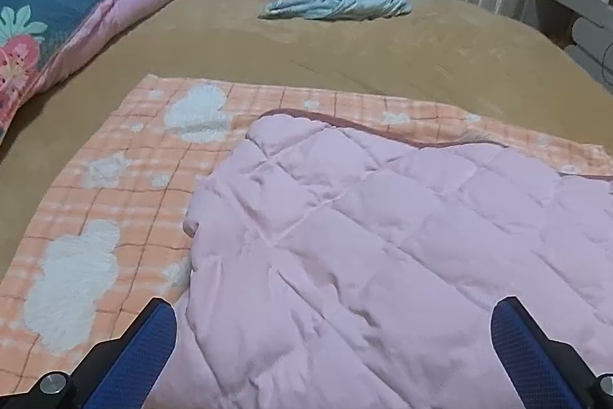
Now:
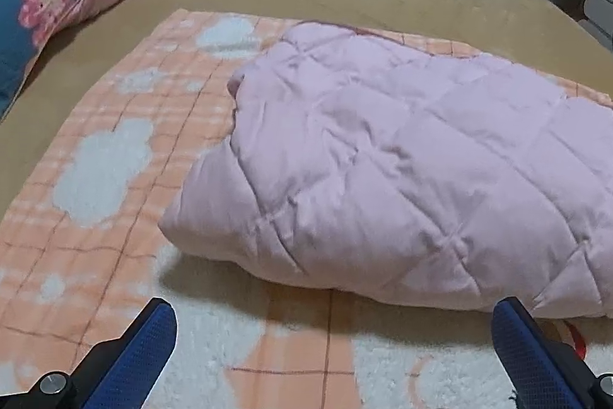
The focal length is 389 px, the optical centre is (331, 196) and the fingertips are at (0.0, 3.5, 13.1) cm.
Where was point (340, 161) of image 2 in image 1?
[304, 331]
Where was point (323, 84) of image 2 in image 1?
[291, 208]
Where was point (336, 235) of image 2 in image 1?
out of view
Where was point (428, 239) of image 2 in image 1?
out of view
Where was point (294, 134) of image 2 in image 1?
[253, 300]
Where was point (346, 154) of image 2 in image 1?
[310, 322]
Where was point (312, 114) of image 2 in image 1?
[275, 262]
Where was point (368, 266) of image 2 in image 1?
out of view
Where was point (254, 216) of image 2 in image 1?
[216, 396]
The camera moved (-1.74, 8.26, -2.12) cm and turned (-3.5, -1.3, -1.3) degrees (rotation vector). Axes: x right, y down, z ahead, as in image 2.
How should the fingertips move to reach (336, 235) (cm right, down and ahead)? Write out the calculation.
In image 1: out of view, so can't triangulate
Depth ≈ 20.8 cm
Right of the camera = (x − centre x) × depth / focal length = (336 − 331) × 20.8 / 389 = 0.3 cm
Down from the camera = (y − centre y) × depth / focal length = (235 − 196) × 20.8 / 389 = 2.1 cm
From the fingertips = (right, down, depth) − fingertips = (0.3, 2.1, 20.8) − (0.0, 3.5, 13.1) = (0.3, -1.4, 7.7) cm
Between the fingers? no
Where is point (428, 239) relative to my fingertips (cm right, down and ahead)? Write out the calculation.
In image 1: out of view, so can't triangulate
Depth ≈ 21.1 cm
Right of the camera ≈ 5.4 cm
Down from the camera ≈ 2.4 cm
From the fingertips = (right, down, depth) − fingertips = (5.4, 2.4, 21.1) − (0.0, 3.5, 13.1) = (5.4, -1.1, 8.0) cm
Between the fingers? no
